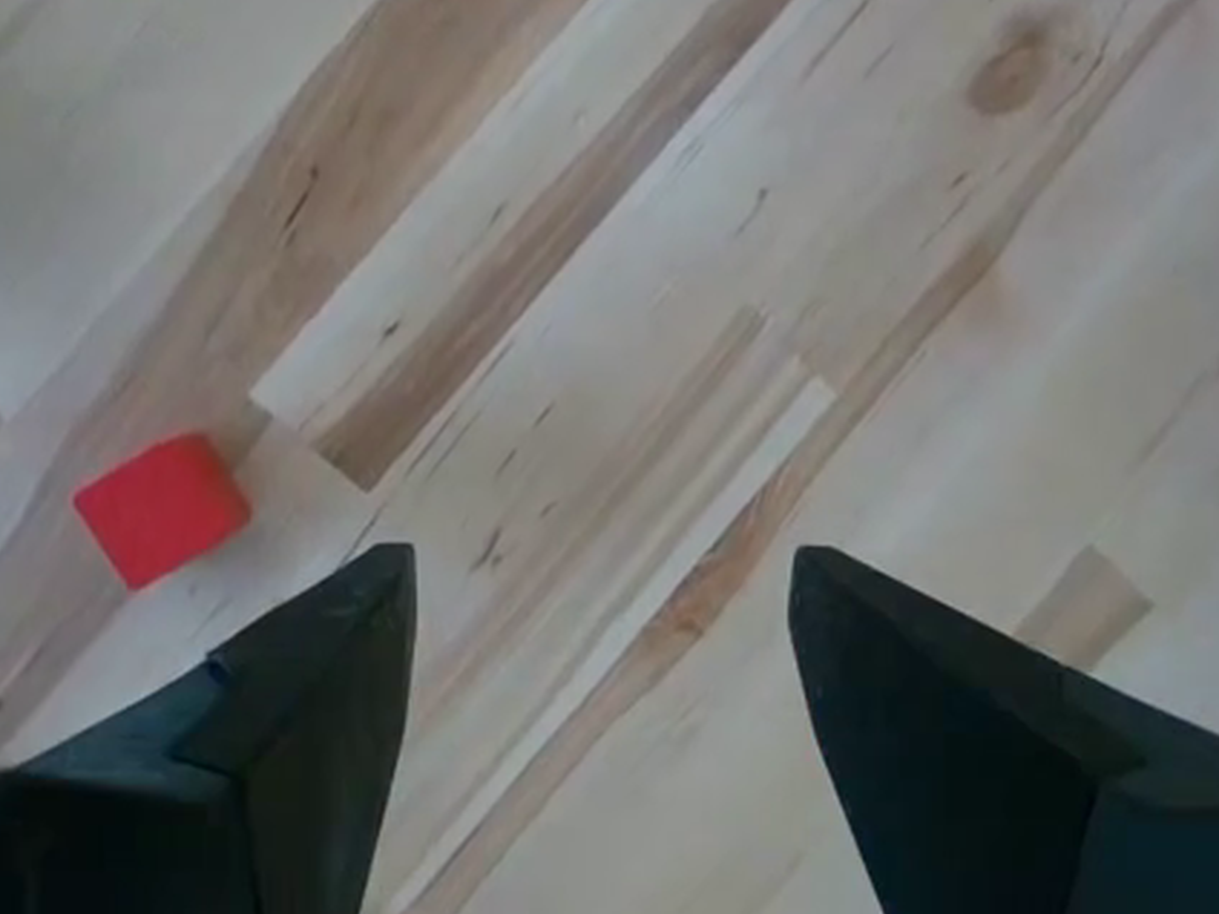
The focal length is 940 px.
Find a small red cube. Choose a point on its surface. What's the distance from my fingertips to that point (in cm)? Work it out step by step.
Where the fingertips would meet: pixel (621, 594), depth: about 11.0 cm
Small red cube: pixel (159, 507), depth: about 22.9 cm
Ahead = object depth - fingertip depth = 22.9 - 11.0 = 11.9 cm
Right of the fingertips: about -10.3 cm
Down from the fingertips: about 0.0 cm
Total distance = sqrt(ahead^2 + right^2 + down^2) = sqrt(11.9^2 + (-10.3)^2 + 0.0^2) = 15.7 cm
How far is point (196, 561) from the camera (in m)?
0.26
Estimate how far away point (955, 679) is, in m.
0.07
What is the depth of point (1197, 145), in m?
0.28
